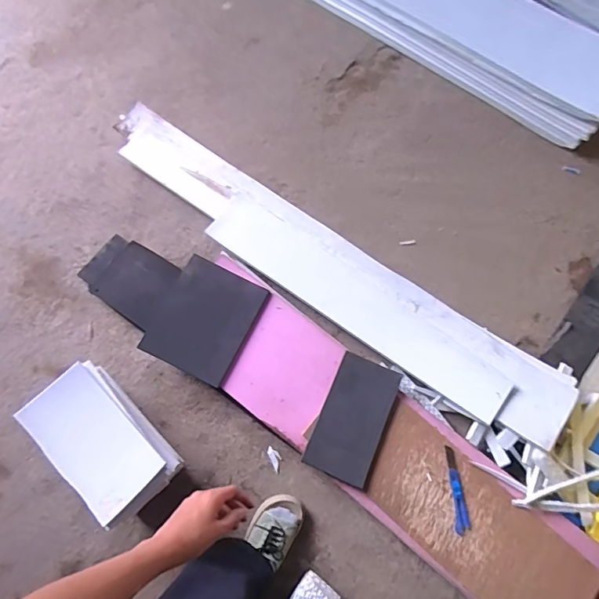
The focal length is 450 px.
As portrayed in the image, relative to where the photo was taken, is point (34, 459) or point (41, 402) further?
point (34, 459)

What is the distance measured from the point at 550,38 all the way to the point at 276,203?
100.5 cm

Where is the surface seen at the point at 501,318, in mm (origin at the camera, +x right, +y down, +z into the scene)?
(545, 52, 1205)

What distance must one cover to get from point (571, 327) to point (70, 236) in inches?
54.11

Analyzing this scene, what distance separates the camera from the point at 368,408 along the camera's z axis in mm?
1051

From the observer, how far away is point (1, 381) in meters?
1.12

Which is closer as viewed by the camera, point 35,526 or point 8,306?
point 35,526

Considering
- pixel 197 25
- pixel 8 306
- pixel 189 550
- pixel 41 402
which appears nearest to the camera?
pixel 189 550

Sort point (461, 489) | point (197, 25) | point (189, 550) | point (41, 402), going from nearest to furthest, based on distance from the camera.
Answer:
1. point (189, 550)
2. point (41, 402)
3. point (461, 489)
4. point (197, 25)

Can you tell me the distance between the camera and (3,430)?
110.7cm

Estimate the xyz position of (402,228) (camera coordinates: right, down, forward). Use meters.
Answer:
(0.295, -0.203, 1.276)

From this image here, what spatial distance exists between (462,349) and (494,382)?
108 millimetres

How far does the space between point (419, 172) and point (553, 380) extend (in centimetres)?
67.5

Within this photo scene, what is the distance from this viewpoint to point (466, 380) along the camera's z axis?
110.6cm

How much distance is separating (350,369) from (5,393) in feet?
2.84

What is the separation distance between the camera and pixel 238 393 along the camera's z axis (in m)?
1.09

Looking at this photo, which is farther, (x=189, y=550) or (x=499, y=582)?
(x=499, y=582)

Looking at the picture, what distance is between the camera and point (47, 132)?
1.36m

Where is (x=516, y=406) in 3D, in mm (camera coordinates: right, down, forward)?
(517, 255, 1065)

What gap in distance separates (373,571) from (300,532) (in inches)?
7.30

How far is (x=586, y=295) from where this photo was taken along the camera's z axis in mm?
1232

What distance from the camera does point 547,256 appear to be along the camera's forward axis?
1259mm

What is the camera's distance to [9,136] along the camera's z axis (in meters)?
1.36
